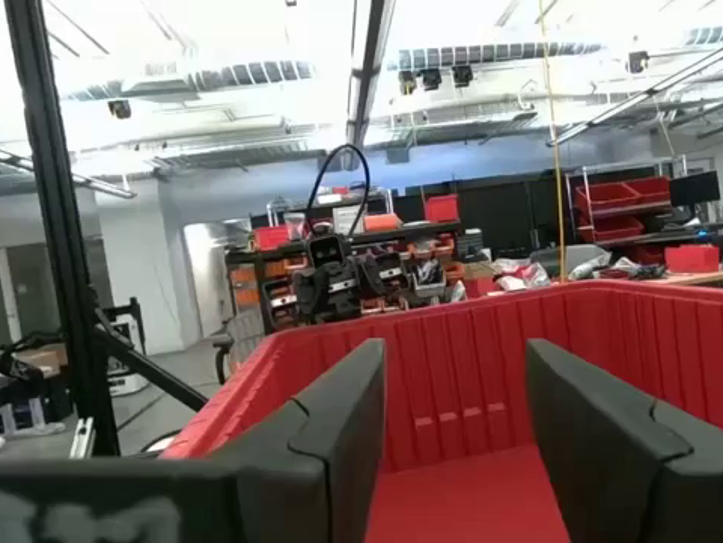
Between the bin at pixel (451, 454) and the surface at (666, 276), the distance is 2.3 meters.
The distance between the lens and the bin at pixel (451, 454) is 0.6 meters.
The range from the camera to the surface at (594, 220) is 4.6 meters.
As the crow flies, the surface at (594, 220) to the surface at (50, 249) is 4.7 meters.
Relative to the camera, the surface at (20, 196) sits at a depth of 5.0 meters.
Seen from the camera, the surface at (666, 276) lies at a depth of 2.4 meters.
